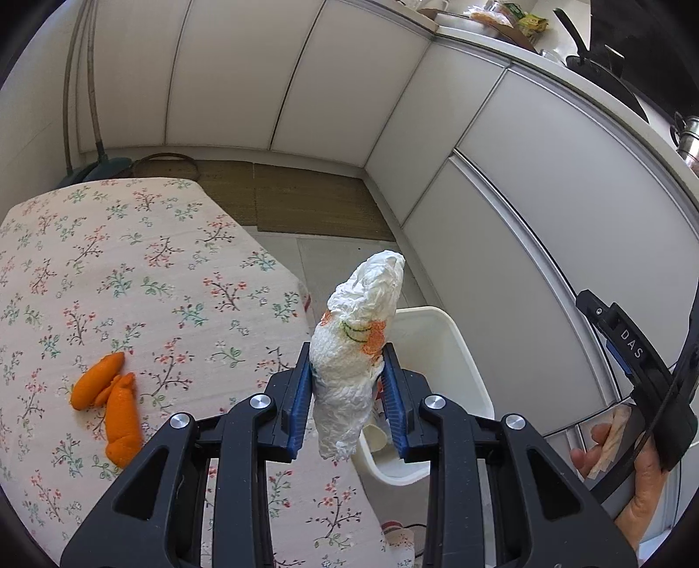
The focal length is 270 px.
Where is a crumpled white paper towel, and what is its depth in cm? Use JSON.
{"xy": [356, 344], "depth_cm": 10.2}
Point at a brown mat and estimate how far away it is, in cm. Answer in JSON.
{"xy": [305, 201], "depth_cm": 91.6}
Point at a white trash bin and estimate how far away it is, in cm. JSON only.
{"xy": [454, 348], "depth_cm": 41.0}
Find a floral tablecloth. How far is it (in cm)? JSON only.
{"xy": [131, 283], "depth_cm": 24.9}
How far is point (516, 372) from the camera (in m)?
0.500
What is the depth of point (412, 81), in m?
0.761
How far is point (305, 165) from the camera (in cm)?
101.4
